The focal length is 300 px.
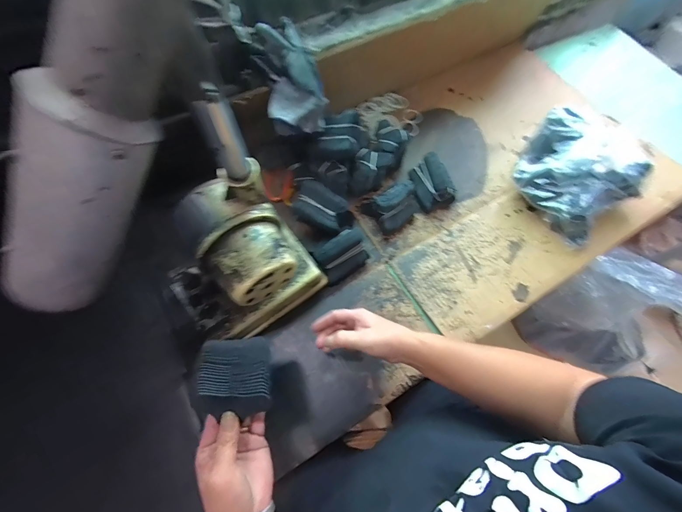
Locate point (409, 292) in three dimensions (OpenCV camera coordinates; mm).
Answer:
(123, 66, 545)

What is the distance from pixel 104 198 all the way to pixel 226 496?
289mm

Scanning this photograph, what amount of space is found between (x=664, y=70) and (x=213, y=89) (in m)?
1.074

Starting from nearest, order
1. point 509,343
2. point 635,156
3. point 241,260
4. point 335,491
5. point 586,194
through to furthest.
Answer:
point 241,260, point 335,491, point 586,194, point 635,156, point 509,343

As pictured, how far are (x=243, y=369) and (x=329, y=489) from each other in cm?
26.6

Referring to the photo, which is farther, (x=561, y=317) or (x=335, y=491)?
(x=561, y=317)

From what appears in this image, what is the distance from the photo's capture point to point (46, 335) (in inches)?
25.65

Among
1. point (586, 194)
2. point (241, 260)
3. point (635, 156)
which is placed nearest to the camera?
point (241, 260)

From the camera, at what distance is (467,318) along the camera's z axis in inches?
20.22

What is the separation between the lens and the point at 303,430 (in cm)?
45.8

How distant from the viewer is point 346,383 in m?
0.492

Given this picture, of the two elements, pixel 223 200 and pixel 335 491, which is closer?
pixel 223 200

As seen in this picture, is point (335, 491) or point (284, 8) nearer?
point (335, 491)

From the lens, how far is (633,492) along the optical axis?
18.4cm

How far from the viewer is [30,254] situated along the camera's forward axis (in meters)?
0.212

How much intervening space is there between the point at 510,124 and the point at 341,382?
720 millimetres

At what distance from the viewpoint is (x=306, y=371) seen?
1.622 feet

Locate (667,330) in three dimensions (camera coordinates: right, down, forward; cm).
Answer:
(126.5, 28.9, 117.5)

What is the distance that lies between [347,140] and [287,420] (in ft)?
1.498

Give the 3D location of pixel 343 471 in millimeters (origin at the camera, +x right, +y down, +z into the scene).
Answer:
(4, 335, 472)

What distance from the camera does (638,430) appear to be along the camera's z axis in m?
0.228

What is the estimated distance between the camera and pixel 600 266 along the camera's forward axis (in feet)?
1.845

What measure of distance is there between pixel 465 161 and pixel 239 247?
540 mm
